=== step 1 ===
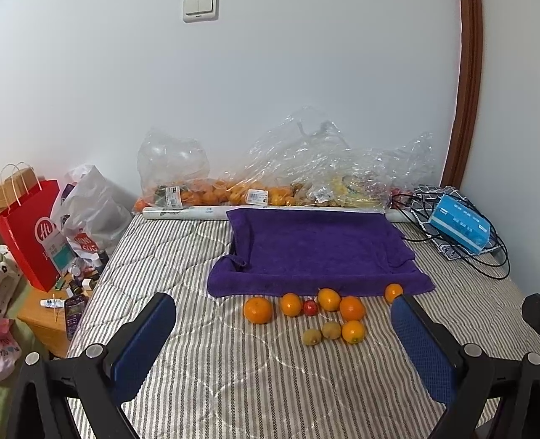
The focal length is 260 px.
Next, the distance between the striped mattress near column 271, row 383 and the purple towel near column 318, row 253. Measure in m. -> 0.274 m
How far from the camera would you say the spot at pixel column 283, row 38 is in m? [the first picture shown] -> 0.526 m
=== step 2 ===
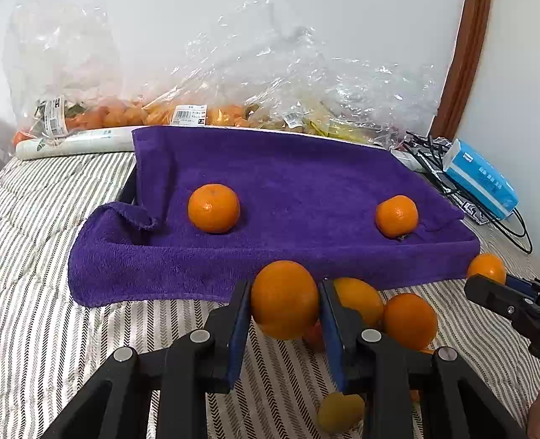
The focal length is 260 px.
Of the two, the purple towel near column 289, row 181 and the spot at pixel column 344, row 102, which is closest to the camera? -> the purple towel near column 289, row 181
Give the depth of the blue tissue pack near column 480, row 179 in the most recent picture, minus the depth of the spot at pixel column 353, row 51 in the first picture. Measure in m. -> -0.218 m
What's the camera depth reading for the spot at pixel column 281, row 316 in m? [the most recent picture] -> 0.103 m
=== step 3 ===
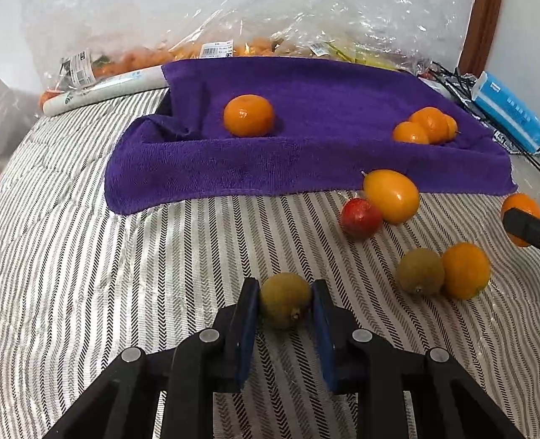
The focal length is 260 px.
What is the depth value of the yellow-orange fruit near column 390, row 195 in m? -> 0.146 m
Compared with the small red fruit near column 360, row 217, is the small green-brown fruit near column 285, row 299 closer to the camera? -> yes
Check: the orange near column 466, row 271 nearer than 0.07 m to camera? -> no
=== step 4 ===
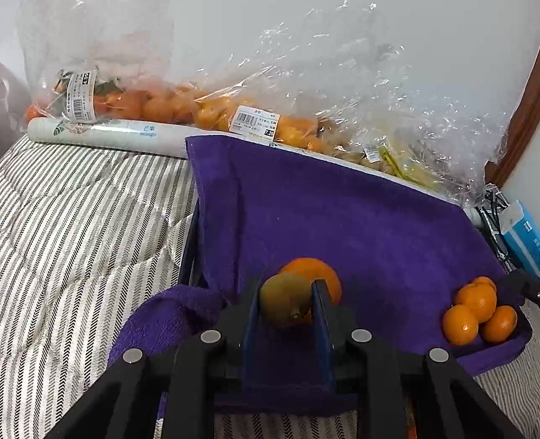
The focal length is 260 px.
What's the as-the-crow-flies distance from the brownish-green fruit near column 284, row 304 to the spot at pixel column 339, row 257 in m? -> 0.110 m
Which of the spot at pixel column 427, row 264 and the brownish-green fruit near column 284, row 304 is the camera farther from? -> the spot at pixel column 427, row 264
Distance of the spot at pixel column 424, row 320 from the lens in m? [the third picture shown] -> 0.114 m
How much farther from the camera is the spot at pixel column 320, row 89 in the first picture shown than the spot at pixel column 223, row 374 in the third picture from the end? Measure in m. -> 0.533 m
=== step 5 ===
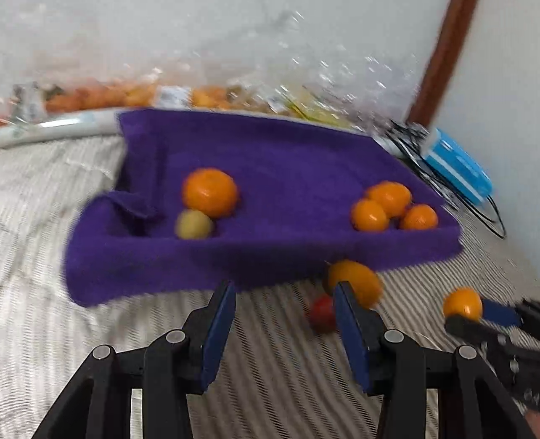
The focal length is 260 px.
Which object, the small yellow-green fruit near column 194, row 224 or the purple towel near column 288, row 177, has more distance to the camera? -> the purple towel
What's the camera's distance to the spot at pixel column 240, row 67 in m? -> 0.359 m
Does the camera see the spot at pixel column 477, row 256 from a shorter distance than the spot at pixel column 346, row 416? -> no
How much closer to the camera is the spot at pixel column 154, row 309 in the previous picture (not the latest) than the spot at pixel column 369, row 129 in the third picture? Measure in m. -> 0.132 m
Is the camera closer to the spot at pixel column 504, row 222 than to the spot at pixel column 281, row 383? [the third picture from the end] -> no
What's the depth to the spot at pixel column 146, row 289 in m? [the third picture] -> 0.125 m
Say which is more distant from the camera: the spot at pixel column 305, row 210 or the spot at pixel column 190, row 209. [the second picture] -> the spot at pixel column 305, row 210
